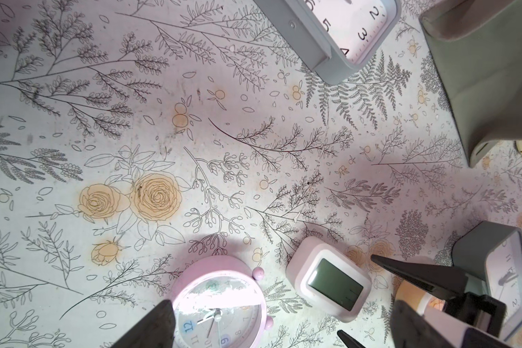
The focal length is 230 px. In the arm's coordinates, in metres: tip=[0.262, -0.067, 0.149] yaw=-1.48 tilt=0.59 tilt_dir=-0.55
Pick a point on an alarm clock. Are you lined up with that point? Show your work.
Alarm clock: pixel (329, 3)
Spot straight below the gripper: (233, 230)
Offset right in the picture ≈ 0.086 m
Offset up in the picture ≈ 0.201 m
Picture right, in the arm's axes = (cos(yaw), sin(yaw)) = (cos(-1.48), sin(-1.48)) = (0.091, -0.996)
Picture up, in the arm's axes = (-sin(yaw), cos(yaw)) = (0.996, 0.091)
Move = offset right × picture right + offset up × picture up = 0.086 × (0.091, -0.996) + 0.201 × (0.996, 0.091) = (0.208, -0.067) m
New position = tip + move = (0.262, -0.067) + (0.208, -0.067) = (0.470, -0.134) m
Distance to move = √(0.208² + (-0.067)²) = 0.219 m
Lined up (within 0.02 m)? 0.219 ≥ 0.02, so no
